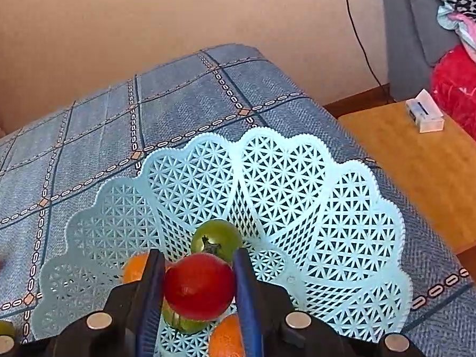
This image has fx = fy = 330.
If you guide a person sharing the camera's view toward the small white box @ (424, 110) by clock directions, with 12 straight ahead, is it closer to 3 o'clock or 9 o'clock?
3 o'clock.
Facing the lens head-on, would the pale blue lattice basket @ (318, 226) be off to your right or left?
Left.
